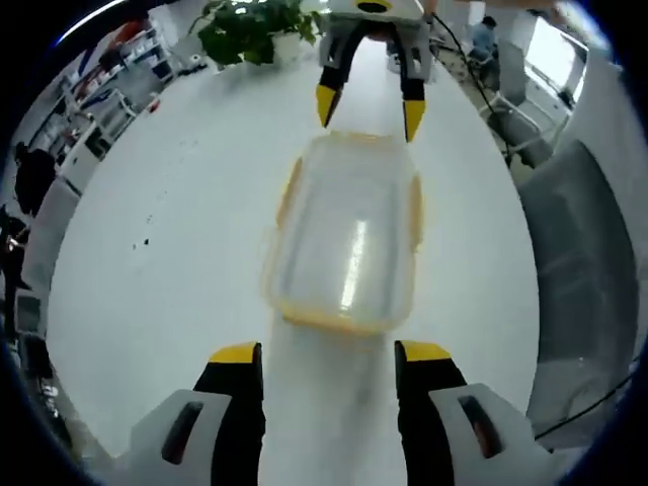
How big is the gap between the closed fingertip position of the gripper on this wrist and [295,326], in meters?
0.085

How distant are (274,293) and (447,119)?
1.429 feet

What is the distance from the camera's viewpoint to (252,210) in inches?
9.97

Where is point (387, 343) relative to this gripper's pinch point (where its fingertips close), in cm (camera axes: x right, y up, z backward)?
(5.8, -4.6, -6.4)

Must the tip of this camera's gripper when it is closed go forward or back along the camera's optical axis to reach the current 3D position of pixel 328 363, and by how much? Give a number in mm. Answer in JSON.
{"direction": "forward", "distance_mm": 57}

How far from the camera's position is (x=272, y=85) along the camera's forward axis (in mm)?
404

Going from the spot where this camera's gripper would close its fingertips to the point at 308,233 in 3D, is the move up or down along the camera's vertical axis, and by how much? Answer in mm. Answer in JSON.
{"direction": "up", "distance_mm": 62}

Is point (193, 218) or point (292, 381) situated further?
point (193, 218)

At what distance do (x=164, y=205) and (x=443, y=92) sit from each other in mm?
657

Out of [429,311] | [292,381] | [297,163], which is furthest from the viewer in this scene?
[297,163]

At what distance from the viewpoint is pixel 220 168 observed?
289 mm

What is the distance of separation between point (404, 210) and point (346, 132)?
0.162m

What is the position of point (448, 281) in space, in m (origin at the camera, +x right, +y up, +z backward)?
(0.131, -0.042, -0.210)

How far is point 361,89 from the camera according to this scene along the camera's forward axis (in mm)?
375

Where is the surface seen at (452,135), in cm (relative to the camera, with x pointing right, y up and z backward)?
(22.5, 20.0, -31.3)

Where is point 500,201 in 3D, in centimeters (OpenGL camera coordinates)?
(26.7, 6.5, -25.3)

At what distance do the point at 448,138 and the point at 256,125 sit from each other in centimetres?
34.4

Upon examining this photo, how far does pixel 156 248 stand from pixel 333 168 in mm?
279

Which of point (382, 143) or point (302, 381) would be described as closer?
point (302, 381)

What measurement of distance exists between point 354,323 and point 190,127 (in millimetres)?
507

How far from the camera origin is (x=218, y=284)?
0.707 feet

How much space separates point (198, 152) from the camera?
0.313 m

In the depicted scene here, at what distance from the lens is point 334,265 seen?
22.2cm

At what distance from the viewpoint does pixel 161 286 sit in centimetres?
21.4

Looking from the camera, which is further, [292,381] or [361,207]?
[361,207]

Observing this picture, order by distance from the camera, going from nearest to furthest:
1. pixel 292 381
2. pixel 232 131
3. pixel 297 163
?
pixel 292 381
pixel 297 163
pixel 232 131

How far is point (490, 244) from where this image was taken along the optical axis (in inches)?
8.90
